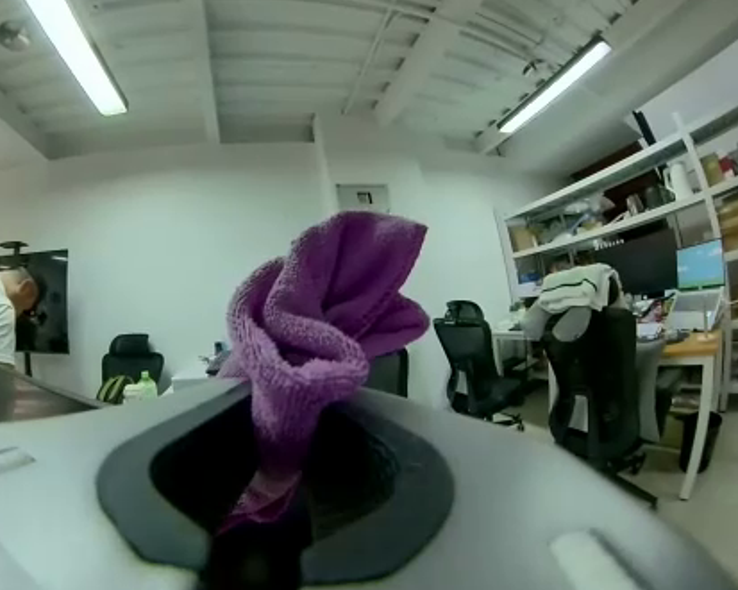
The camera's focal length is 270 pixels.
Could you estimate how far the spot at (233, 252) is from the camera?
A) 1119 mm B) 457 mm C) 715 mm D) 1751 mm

D)

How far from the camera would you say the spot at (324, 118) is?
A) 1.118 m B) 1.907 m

B)

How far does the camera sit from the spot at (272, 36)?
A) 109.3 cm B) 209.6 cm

A)

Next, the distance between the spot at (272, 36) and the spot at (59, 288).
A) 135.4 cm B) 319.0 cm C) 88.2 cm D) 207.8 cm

D)

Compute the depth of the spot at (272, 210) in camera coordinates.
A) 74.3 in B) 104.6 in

A)

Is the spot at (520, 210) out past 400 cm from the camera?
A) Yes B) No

B)

